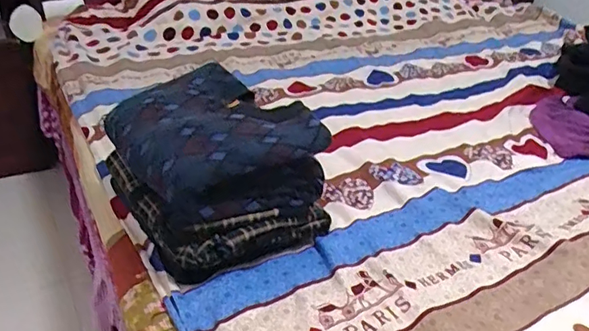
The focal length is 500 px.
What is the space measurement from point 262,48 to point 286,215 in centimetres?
106.3

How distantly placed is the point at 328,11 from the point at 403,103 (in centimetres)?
75.6

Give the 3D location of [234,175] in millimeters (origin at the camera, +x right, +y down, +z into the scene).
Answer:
(-77, 13, 641)

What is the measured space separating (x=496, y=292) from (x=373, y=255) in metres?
0.17

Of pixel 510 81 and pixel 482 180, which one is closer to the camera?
pixel 482 180

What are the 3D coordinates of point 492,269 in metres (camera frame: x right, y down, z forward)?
(0.284, 0.150, 0.723)

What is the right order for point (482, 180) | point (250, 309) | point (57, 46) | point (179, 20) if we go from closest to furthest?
point (250, 309) → point (482, 180) → point (57, 46) → point (179, 20)

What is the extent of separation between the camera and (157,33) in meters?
1.53

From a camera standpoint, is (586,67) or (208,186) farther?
(586,67)

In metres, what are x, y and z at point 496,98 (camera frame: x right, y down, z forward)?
(0.516, -0.172, 1.290)

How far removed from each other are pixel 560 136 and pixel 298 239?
0.67 m

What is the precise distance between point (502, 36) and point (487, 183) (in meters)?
1.10

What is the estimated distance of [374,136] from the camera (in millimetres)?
1089

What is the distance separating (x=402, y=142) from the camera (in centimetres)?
106.6

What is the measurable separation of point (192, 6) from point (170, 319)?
132.5cm

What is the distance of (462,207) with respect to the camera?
0.83 meters

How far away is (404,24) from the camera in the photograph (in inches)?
74.82

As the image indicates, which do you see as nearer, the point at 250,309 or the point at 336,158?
the point at 250,309

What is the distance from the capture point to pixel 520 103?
1266 mm

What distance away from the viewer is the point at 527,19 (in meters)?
1.95

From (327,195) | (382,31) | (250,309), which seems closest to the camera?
(250,309)

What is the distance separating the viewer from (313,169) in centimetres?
71.0

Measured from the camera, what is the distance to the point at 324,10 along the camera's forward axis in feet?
6.11
